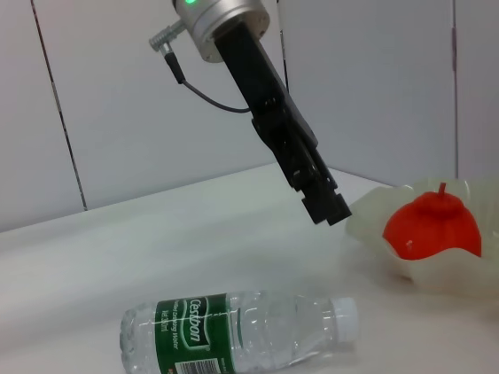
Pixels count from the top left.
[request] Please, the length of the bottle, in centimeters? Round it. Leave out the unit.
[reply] 18
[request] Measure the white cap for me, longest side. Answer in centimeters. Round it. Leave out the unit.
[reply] 3
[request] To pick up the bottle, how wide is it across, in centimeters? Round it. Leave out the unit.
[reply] 6
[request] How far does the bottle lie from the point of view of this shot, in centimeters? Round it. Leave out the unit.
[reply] 39
